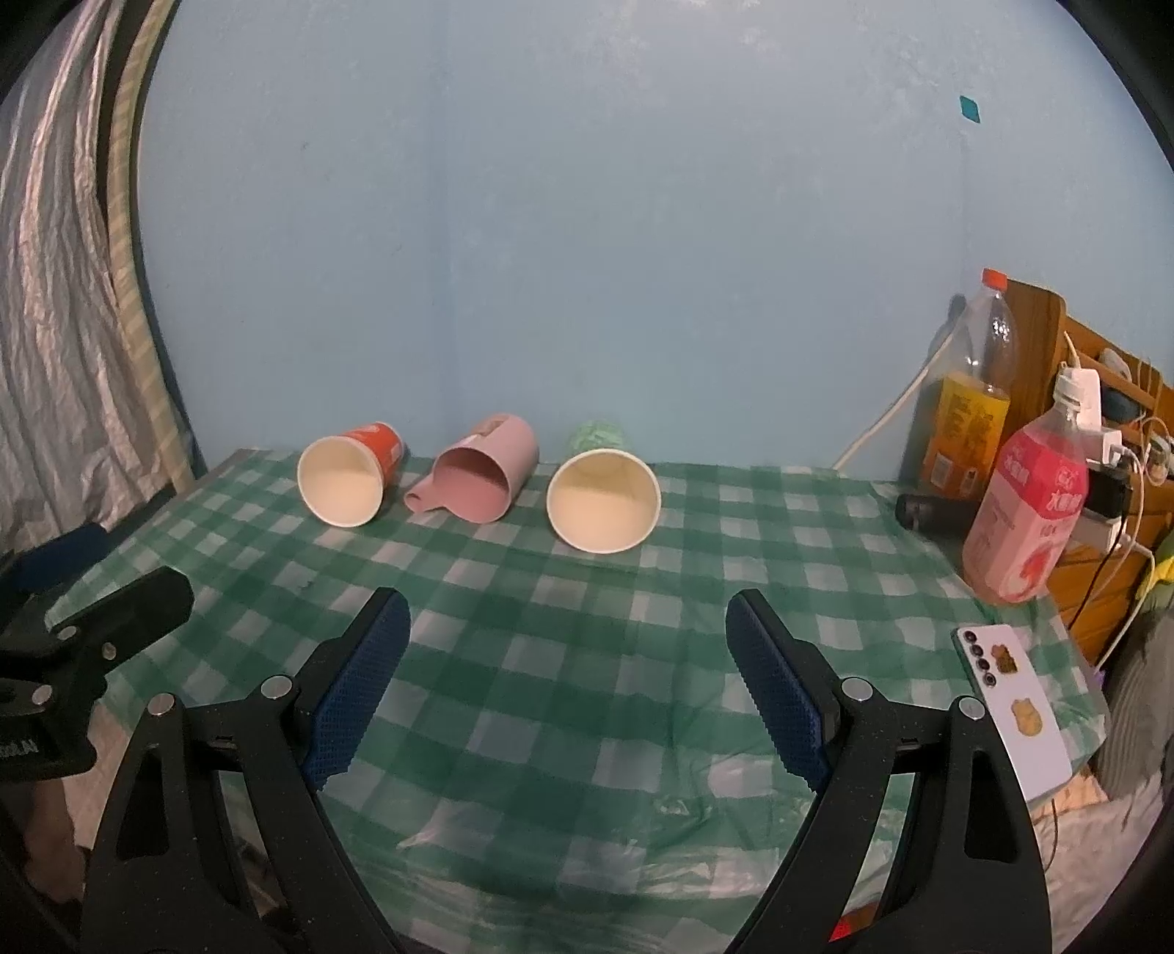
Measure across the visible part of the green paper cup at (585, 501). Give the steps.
True span ≈ 8.8 cm
Edge pixels: (545, 501), (661, 501)
Span in the image = 661 - 545 = 116 px
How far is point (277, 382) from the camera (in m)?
0.488
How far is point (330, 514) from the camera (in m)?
0.383
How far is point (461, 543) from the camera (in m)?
0.366
